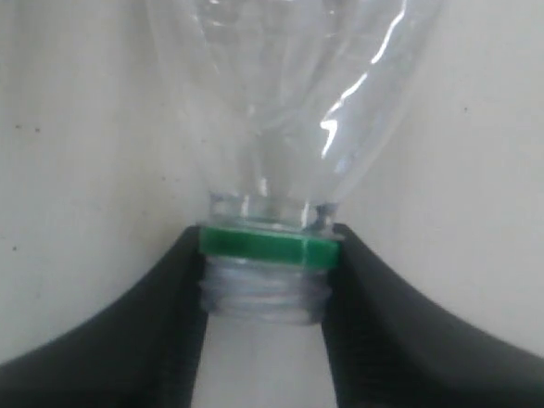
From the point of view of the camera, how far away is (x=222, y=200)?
12.7 cm

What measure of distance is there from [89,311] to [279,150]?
0.068 meters

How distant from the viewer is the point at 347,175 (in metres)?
0.136

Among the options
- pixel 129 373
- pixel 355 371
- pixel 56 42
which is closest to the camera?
pixel 129 373

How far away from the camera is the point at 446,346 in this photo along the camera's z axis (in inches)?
2.79

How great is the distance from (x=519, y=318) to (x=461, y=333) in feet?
0.267

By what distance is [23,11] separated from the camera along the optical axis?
12.3 cm

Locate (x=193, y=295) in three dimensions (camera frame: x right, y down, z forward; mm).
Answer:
(-18, 20, 103)

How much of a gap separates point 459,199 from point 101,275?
107 millimetres

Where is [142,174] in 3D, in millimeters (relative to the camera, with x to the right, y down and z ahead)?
(-37, -8, 128)

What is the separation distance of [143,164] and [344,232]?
5.9 cm

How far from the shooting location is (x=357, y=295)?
9.3cm

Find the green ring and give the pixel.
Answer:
[269,245]

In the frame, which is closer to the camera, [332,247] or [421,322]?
[421,322]

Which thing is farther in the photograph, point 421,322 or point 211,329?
point 211,329

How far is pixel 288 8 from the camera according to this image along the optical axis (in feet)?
0.428

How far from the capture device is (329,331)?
0.384ft

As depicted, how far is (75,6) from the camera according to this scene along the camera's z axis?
12.5cm
